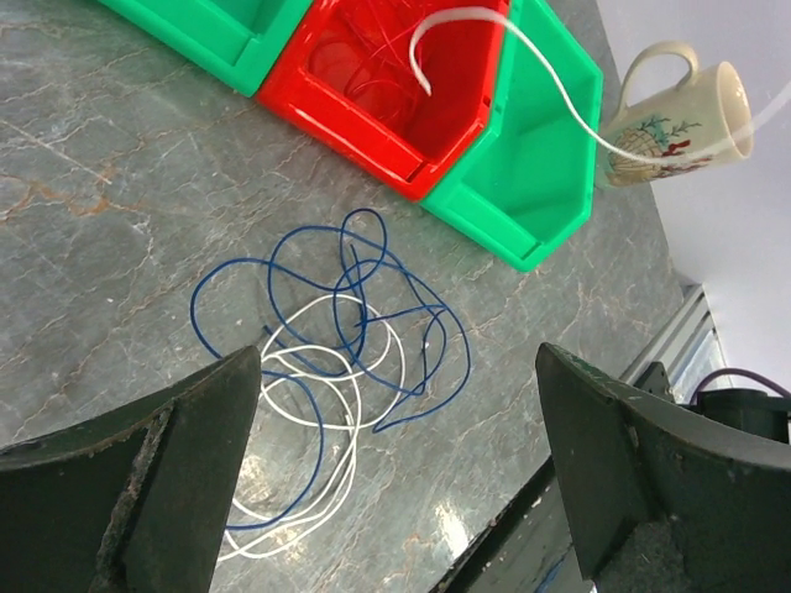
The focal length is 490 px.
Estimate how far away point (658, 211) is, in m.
0.64
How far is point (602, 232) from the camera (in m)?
0.54
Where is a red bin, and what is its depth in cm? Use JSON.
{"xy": [355, 114], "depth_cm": 27.7}
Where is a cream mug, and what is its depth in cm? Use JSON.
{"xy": [698, 114], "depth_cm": 42.9}
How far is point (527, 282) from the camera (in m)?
0.43
